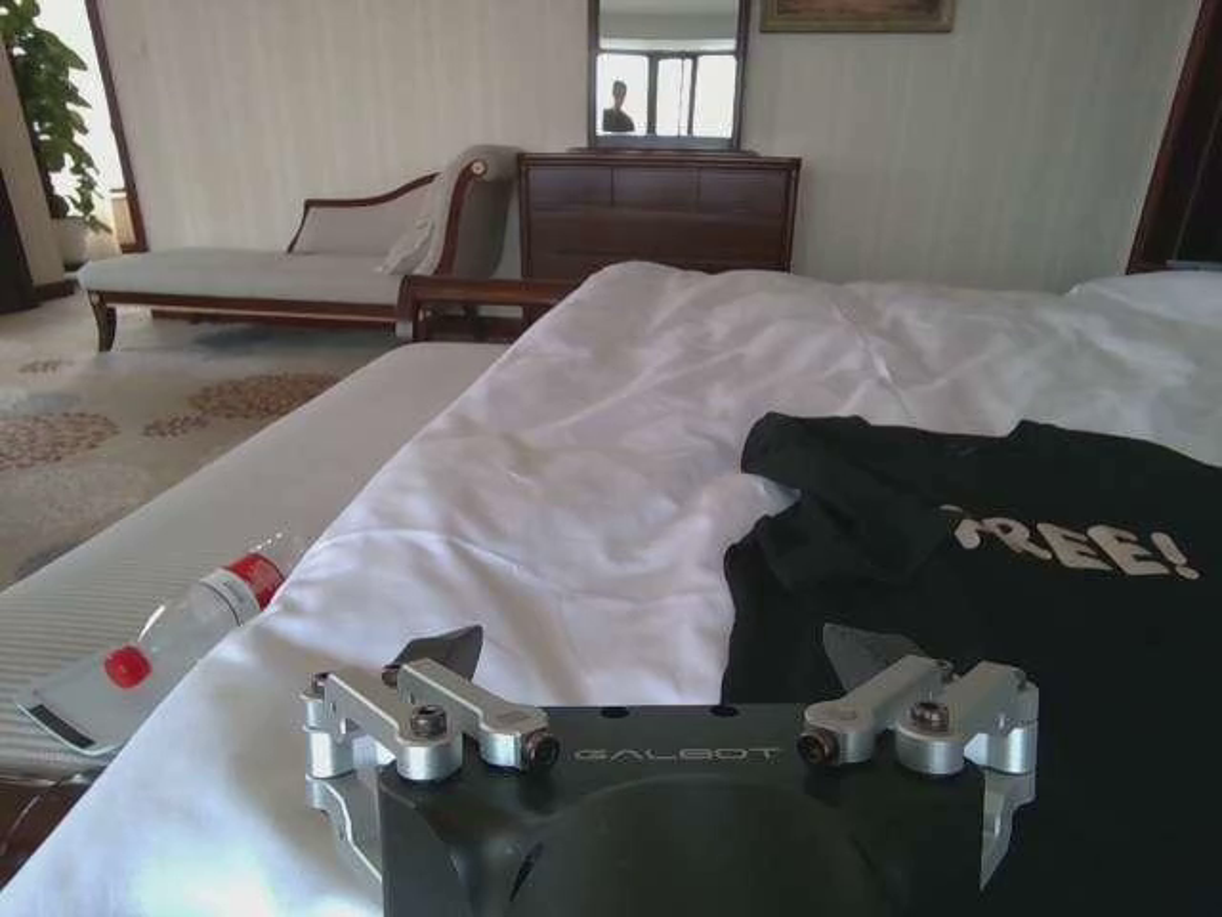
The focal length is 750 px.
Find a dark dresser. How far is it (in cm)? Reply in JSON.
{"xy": [697, 211], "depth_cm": 309.1}
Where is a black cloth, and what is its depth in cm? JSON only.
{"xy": [1051, 553], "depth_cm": 52.4}
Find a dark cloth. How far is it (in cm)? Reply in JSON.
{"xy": [617, 123], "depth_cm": 341.1}
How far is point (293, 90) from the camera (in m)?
3.538
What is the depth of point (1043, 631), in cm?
43.3
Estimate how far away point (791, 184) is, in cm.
302.2
